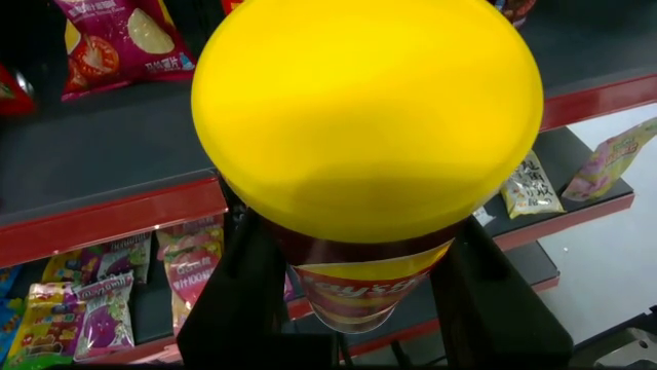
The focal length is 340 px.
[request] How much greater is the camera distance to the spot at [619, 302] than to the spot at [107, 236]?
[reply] 84.6 cm
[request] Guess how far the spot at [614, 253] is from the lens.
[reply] 124.7 cm
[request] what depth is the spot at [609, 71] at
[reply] 39.0 cm
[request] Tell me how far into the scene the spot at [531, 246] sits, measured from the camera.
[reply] 114.7 cm
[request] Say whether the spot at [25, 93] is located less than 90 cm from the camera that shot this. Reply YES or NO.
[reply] YES
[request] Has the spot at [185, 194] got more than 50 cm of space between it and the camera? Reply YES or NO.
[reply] NO
